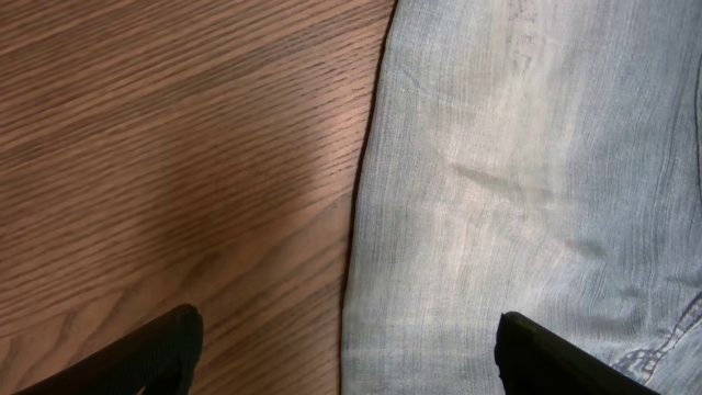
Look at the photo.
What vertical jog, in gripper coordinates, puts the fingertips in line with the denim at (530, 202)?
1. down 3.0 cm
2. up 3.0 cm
1
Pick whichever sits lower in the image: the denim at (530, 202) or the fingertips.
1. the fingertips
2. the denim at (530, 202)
1
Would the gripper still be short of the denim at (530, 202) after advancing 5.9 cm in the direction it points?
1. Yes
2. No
1
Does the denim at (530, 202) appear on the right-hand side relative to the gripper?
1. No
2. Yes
2
